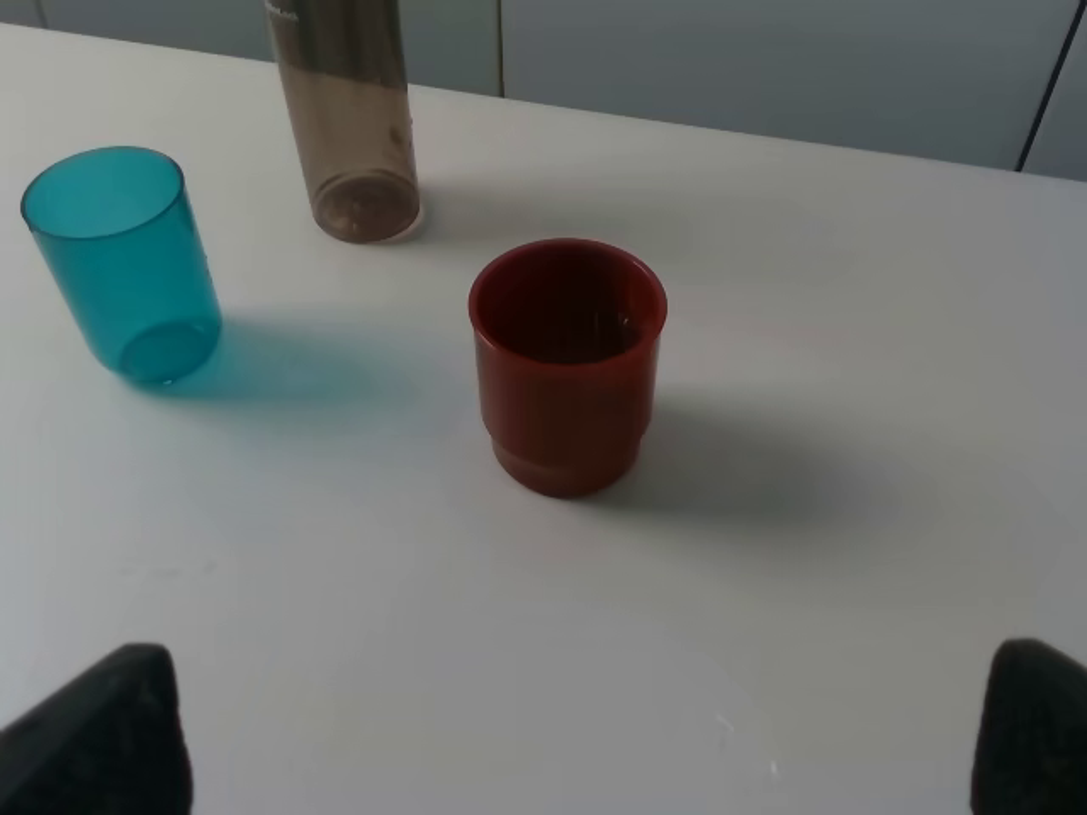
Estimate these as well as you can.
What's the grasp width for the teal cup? Approx. 6 cm
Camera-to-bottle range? Approx. 53 cm
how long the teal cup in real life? Approx. 11 cm
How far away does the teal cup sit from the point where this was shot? Approx. 46 cm
